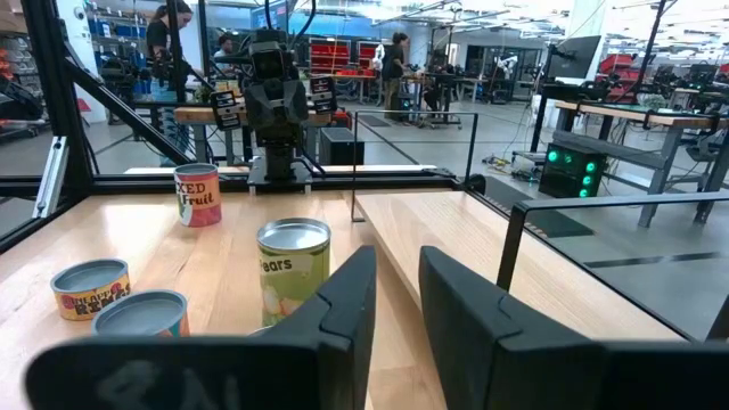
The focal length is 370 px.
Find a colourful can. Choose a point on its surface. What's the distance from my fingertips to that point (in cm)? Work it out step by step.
Where the fingertips would meet: pixel (399, 267), depth ≈ 10.9 cm
Colourful can: pixel (196, 175), depth ≈ 54.1 cm
Forward = object depth - fingertip depth = 54.1 - 10.9 = 43.2 cm
Right of the fingertips ≈ -25.7 cm
Down from the fingertips ≈ -6.1 cm
Total distance = √(forward² + right² + down²) = √(43.2² + (-25.7)² + (-6.1)²) = 50.6 cm
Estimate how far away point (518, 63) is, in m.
4.37
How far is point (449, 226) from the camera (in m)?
0.50
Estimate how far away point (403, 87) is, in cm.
441.9
